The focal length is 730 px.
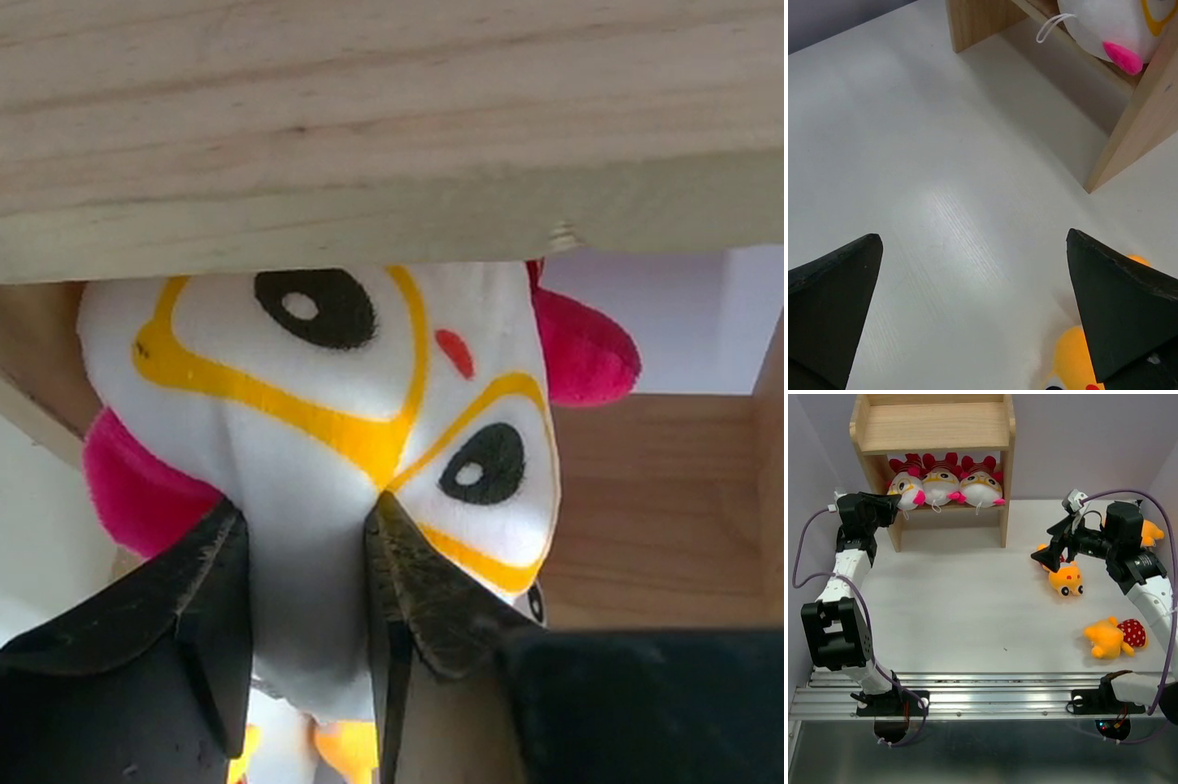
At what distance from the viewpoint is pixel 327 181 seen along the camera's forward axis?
8.0cm

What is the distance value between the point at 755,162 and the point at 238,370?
84 mm

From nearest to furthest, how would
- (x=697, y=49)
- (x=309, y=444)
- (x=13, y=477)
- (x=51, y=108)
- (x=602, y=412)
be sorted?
(x=697, y=49) → (x=51, y=108) → (x=309, y=444) → (x=13, y=477) → (x=602, y=412)

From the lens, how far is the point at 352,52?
0.294ft

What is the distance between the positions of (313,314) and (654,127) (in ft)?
0.234

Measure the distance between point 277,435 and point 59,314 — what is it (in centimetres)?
5.6

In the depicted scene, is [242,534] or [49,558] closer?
[242,534]

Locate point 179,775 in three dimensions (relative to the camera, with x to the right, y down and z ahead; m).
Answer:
(-0.022, 0.040, 0.072)

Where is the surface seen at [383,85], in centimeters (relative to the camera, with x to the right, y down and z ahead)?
(-0.1, -3.6, 8.5)

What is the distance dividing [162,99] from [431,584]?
7.2 centimetres

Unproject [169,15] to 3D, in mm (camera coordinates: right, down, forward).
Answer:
(-32, -54, 103)

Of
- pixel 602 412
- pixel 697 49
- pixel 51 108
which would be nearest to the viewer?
pixel 697 49

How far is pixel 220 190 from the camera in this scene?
8.3cm

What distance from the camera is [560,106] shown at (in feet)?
0.254

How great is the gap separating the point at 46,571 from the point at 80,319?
354 mm

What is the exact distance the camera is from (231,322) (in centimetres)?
12.7

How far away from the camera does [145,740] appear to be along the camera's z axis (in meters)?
0.061

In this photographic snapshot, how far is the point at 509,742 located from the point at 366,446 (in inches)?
3.82

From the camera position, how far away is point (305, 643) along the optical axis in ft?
0.430

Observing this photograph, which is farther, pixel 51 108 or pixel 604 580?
pixel 604 580

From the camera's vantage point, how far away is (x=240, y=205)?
83mm

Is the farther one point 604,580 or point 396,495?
point 604,580

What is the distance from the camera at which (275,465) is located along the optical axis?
0.125 metres
